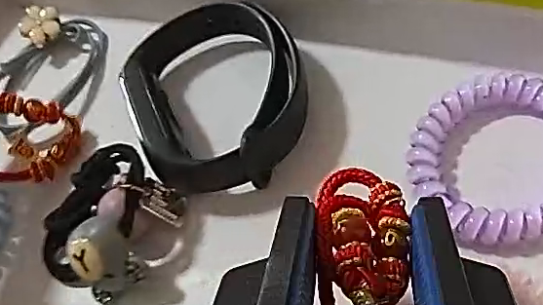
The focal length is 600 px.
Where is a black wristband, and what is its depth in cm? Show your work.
Pixel: (277, 123)
Opposite edges: (136, 124), (305, 76)
Span in the image = √((305 − 136)² + (124 − 76)²) = 176 px
Physical span ≈ 5.0 cm
Distance from the camera = focal length × physical span / span in the image = 600 × 5.0 / 176 = 17.0 cm
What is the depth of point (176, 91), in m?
0.191
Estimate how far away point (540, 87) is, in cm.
16.3
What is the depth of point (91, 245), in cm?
13.8
